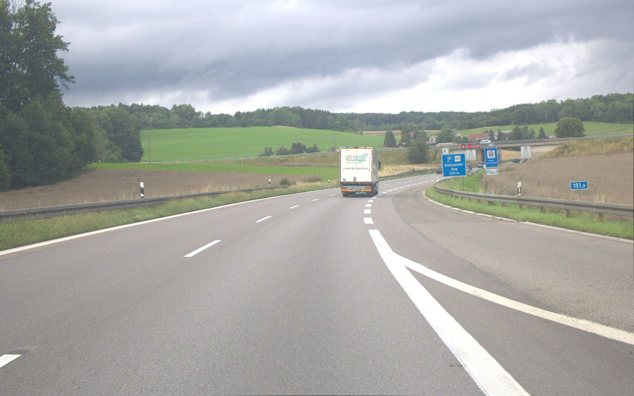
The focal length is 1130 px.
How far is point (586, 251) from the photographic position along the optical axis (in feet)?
77.2

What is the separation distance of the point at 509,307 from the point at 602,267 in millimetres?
6234

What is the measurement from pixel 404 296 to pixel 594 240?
46.5 feet

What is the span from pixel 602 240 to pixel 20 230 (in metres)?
13.8

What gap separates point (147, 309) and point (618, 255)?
39.7ft

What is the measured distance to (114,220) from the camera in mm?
34554

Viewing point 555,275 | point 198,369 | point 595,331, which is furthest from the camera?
point 555,275

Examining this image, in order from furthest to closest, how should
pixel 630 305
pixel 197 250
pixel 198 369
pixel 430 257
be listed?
pixel 197 250 > pixel 430 257 > pixel 630 305 > pixel 198 369

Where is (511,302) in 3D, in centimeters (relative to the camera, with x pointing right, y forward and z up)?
(244, 1406, -134)

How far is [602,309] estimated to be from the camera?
1331 cm

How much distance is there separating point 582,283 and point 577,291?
4.61 ft

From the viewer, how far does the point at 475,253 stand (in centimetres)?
2321

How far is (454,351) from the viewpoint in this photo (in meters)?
10.1

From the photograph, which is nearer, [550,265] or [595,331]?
[595,331]

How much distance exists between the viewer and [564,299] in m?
14.5

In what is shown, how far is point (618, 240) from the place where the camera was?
2745cm

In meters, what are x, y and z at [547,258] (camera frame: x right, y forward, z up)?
(4.44, 21.54, -1.22)

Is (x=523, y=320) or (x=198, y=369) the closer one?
(x=198, y=369)

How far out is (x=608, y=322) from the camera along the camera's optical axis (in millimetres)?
12211

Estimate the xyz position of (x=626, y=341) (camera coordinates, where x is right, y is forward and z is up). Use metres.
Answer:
(2.97, 10.79, -1.39)

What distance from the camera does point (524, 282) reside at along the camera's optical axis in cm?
1686

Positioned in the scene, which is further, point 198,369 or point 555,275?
point 555,275

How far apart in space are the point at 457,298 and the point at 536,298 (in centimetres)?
100
